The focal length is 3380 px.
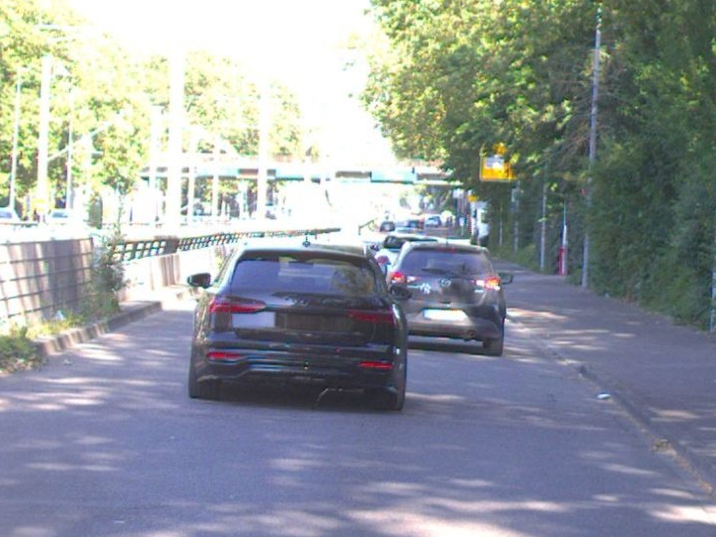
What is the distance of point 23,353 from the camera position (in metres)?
32.4

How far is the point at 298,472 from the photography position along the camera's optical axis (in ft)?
71.1

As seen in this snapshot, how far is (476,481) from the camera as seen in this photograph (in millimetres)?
21618

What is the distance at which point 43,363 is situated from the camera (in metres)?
32.7

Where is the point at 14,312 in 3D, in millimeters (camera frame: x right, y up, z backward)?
(-3619, -458, -35818)

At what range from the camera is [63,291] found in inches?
1600

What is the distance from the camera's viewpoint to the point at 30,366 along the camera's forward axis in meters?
32.5

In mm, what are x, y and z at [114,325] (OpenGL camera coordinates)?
(-3017, -698, -41978)

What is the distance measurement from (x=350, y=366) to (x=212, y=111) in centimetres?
4412

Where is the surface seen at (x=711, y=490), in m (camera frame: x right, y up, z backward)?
(2.30, -1.44, -21.99)

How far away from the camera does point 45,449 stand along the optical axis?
22.3m

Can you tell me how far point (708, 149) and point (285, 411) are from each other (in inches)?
1210

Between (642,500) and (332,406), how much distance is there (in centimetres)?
908

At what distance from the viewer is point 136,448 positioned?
75.4 ft

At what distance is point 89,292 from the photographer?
143 ft
